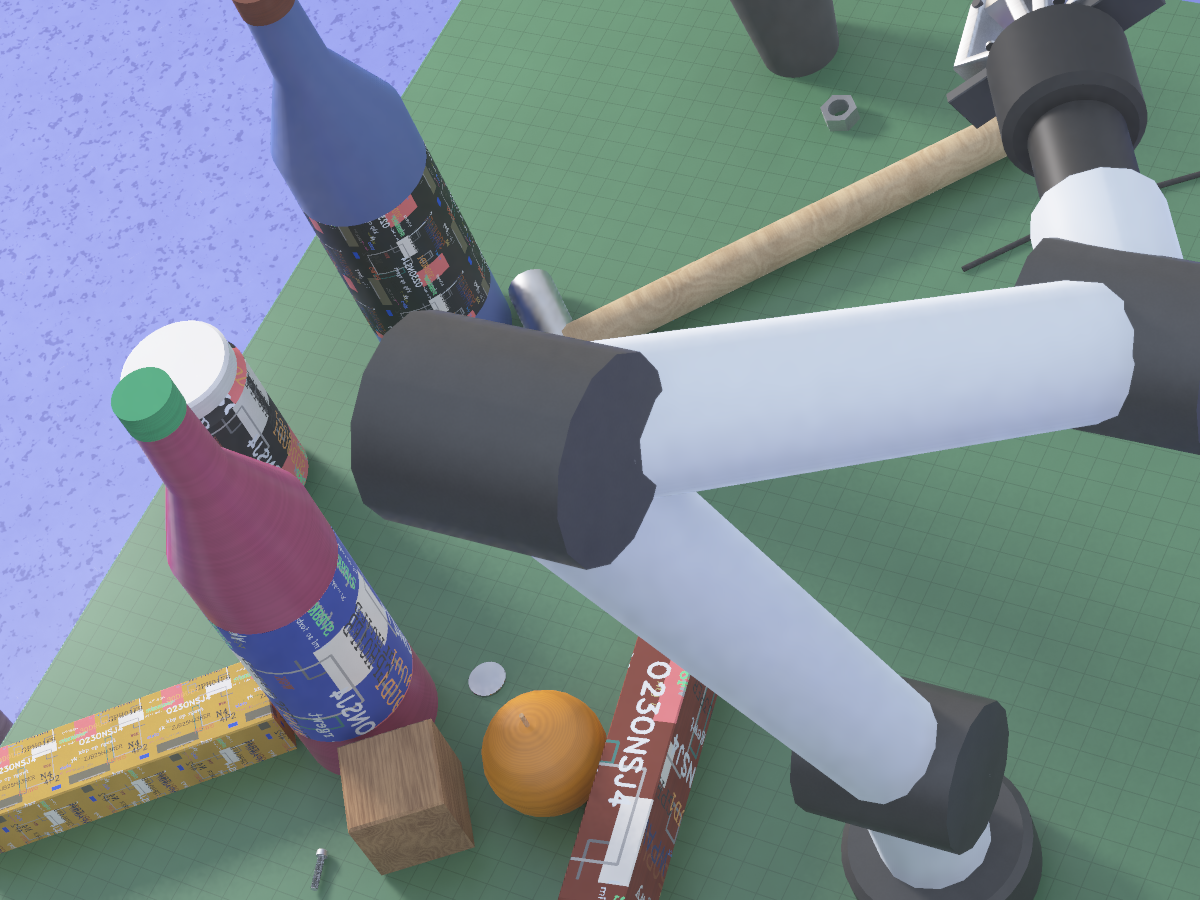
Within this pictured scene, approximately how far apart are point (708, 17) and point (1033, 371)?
0.786 meters

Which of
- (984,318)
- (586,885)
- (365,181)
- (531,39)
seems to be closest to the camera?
(984,318)

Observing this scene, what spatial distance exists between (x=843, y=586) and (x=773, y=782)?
11.7cm

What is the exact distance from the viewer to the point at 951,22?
1.693m

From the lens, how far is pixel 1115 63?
3.757ft

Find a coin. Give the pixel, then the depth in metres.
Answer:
[487,679], 1.520 metres

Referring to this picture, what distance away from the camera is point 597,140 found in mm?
1722

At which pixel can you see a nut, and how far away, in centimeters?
[839,106], 167.5 centimeters

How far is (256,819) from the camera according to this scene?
4.970 ft

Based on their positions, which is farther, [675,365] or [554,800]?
[554,800]

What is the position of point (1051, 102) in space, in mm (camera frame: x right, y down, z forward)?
(180, -139, 1142)

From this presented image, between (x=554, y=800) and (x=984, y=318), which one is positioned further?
(x=554, y=800)

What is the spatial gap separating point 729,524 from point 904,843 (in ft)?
1.050

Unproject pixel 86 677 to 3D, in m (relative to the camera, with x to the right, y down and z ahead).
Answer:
(-0.288, 0.128, 1.602)

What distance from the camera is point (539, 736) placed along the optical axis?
4.667 feet

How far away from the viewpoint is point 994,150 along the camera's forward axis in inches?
63.21

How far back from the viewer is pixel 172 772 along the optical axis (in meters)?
1.525

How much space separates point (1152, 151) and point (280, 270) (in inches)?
60.52

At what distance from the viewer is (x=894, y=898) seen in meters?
1.343
